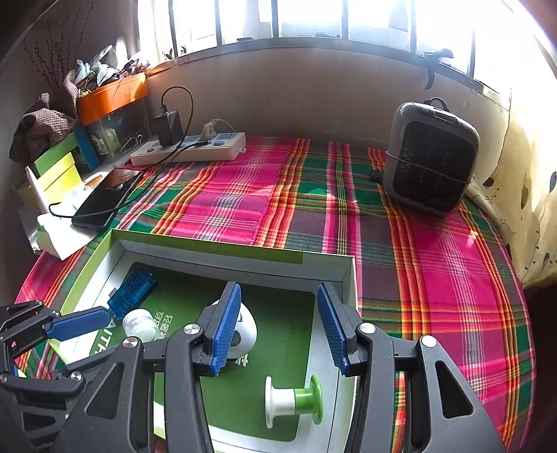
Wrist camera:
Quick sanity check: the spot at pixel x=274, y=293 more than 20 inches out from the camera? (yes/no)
No
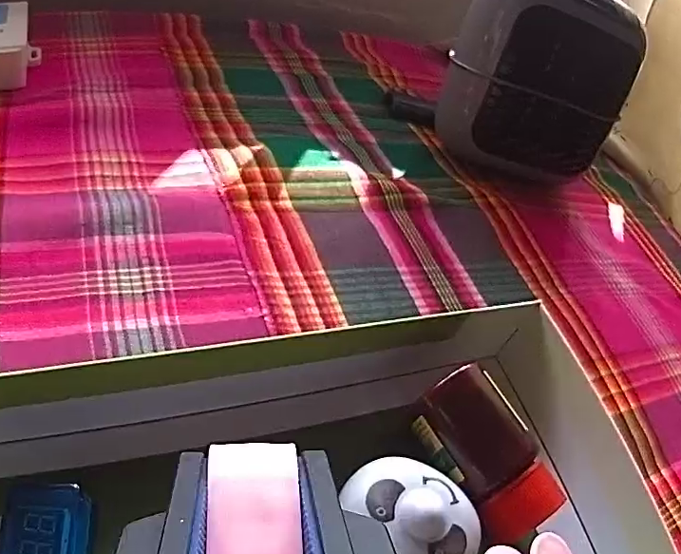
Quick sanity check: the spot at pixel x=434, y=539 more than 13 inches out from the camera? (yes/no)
No
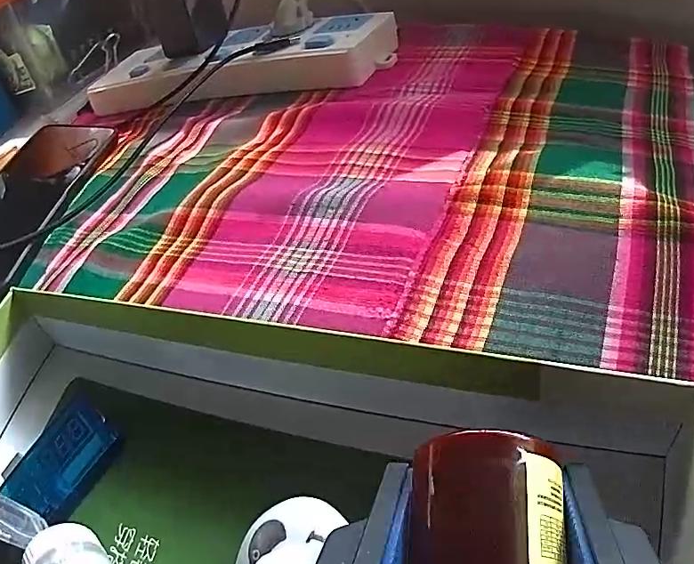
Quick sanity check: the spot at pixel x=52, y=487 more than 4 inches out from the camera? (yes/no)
Yes
